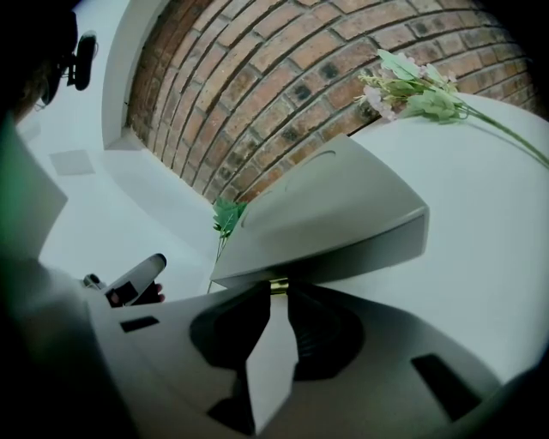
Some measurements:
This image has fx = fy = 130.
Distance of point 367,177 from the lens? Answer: ~0.076 m
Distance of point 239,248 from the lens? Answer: ~0.160 m
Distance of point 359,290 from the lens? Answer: ~0.084 m
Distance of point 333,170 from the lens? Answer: ~0.127 m
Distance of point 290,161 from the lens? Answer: ~0.337 m
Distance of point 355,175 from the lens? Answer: ~0.086 m
